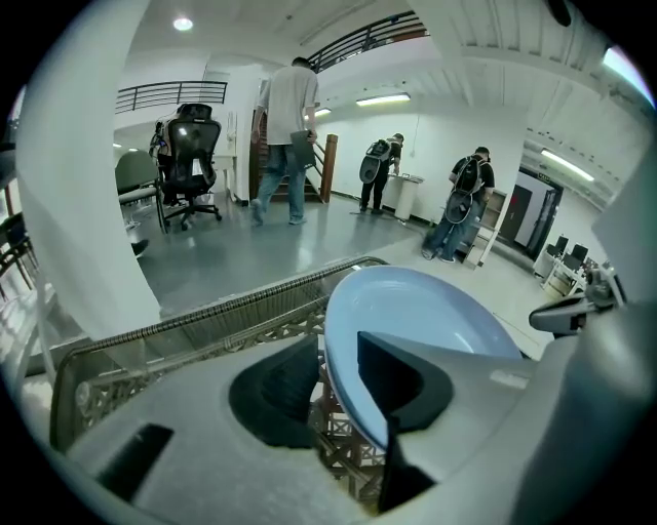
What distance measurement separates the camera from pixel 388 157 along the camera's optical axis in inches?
83.29

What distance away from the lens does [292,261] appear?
3.288 ft

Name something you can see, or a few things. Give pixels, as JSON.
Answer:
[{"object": "office chair", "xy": [189, 154]}]

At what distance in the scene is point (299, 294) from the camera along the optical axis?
0.232 metres

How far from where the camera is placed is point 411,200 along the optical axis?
244.8 cm

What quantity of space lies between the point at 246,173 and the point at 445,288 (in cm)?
242.1

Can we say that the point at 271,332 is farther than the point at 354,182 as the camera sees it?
No

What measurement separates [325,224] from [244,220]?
0.903 meters

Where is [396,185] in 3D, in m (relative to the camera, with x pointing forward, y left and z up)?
(2.924, -1.331, 1.512)

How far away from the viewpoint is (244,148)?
168.4cm

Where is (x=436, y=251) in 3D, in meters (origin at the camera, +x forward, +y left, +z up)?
(2.108, -1.591, 0.082)

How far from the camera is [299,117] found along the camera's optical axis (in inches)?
41.05

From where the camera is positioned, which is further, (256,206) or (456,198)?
(456,198)

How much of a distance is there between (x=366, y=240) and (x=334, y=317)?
1.419 metres

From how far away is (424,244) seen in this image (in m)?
2.202

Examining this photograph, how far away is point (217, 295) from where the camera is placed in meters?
0.637

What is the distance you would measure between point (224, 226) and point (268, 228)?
1.502 feet

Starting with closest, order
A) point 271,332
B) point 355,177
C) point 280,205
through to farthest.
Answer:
point 271,332, point 280,205, point 355,177
